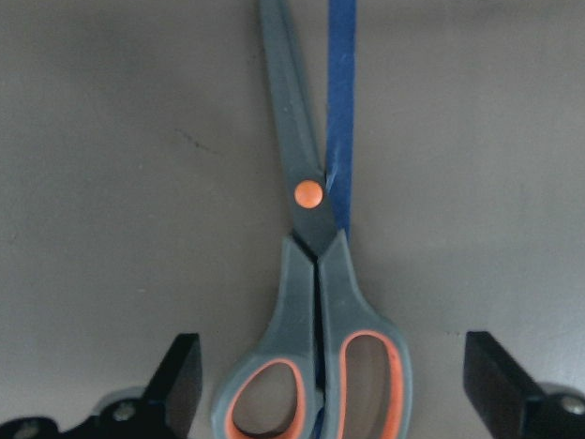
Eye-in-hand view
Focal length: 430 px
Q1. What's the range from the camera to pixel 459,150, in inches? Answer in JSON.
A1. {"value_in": 6.5}

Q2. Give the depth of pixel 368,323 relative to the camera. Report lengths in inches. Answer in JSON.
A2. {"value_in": 6.4}

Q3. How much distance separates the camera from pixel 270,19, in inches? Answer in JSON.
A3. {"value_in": 6.0}

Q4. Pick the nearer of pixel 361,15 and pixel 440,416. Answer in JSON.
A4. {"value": "pixel 361,15"}

